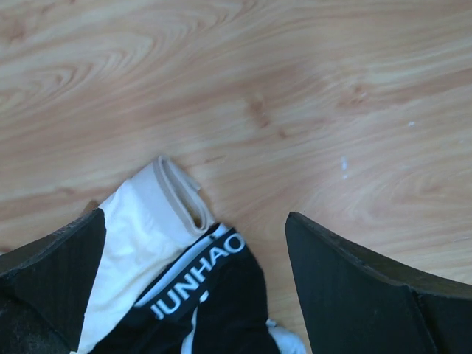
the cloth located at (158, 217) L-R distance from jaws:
left: 1.4 in
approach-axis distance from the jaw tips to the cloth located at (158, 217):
3.1 in
